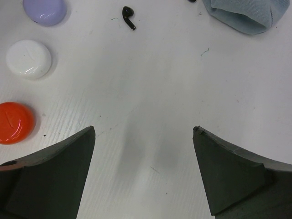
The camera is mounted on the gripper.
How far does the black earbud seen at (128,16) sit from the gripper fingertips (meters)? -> about 0.175 meters
